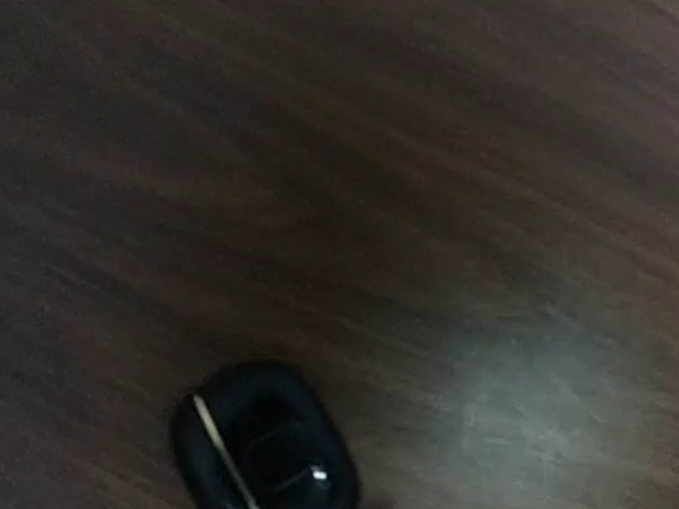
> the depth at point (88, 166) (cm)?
22.5 centimetres.
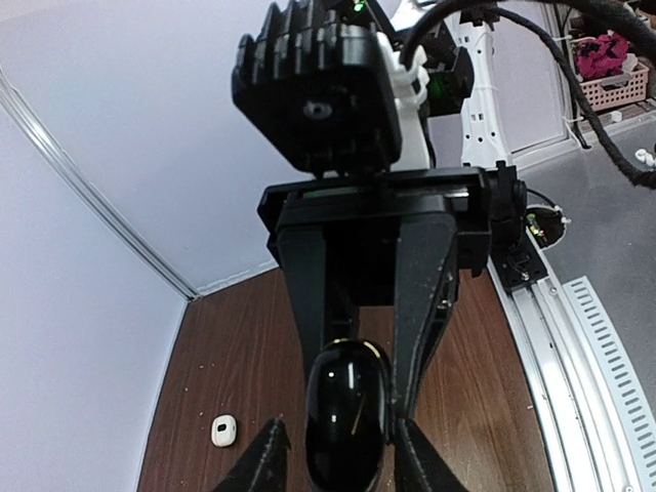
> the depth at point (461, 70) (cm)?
20.8 centimetres.
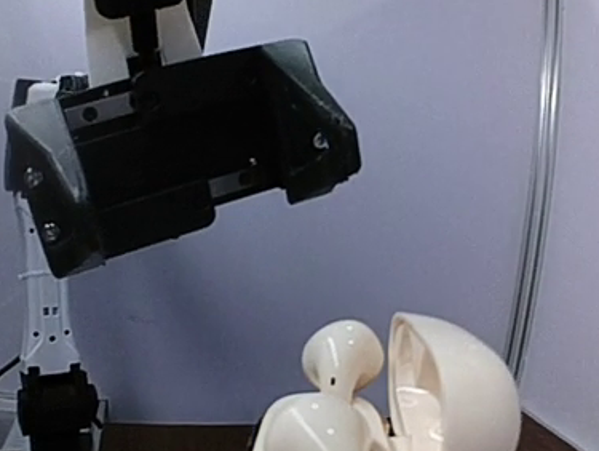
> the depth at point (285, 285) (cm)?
81.9 centimetres.
